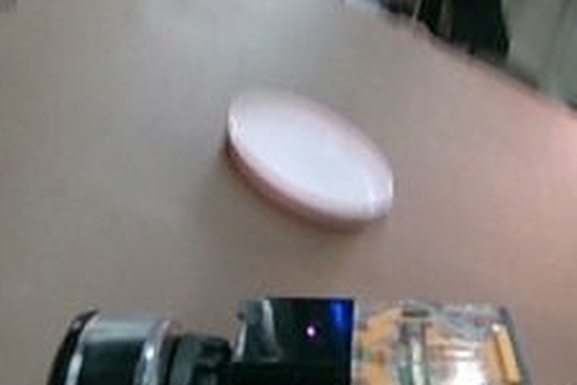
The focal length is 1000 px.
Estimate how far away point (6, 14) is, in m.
1.025
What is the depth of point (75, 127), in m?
0.901
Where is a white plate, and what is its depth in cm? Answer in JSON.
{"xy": [296, 150], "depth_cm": 102.6}
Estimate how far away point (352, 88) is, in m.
1.308
